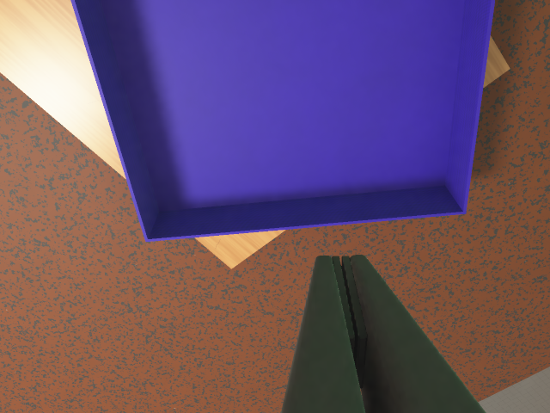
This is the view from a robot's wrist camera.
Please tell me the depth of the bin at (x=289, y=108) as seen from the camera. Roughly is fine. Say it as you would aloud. thirty-nine centimetres
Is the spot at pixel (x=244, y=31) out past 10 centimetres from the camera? yes
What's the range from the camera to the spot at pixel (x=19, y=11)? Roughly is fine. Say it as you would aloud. thirty-five centimetres
